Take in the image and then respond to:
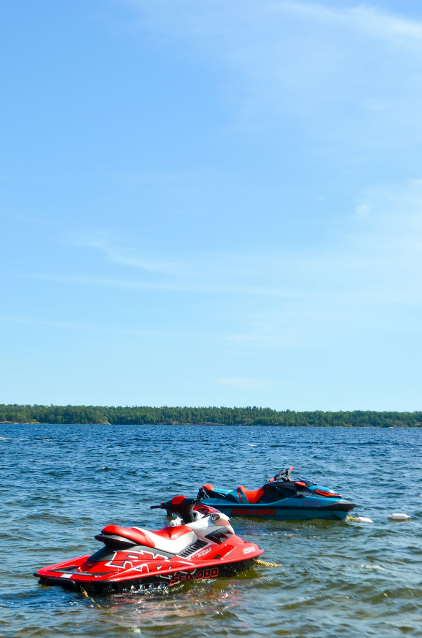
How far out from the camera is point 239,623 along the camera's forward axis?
8.04 metres

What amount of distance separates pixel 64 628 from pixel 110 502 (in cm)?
989

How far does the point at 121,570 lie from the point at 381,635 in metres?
3.84

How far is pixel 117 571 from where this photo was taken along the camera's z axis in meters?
8.60

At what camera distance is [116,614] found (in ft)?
26.7

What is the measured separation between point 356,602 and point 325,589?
2.20 feet

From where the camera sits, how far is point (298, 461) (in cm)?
3684

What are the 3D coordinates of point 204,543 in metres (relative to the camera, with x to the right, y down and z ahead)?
(-0.11, 3.93, 9.89)

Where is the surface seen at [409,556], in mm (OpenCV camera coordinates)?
(4111, 4915, 11656)

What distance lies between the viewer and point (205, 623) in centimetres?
800

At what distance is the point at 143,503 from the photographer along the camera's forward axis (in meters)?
17.5

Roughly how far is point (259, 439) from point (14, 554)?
70.0 metres

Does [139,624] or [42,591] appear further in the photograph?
[42,591]

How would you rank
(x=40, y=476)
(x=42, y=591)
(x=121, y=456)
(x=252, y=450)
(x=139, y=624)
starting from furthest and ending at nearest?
(x=252, y=450) > (x=121, y=456) > (x=40, y=476) > (x=42, y=591) > (x=139, y=624)

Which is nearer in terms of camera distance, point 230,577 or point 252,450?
point 230,577

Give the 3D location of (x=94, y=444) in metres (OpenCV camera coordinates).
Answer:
(-11.96, 12.87, 57.91)

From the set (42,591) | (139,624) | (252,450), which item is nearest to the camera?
(139,624)

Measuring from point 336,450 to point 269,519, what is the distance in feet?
124

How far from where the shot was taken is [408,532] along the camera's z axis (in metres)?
13.9

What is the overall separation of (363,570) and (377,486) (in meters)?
13.0

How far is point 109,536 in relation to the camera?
8.74 metres

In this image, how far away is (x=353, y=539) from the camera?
526 inches

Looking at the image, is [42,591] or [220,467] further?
[220,467]
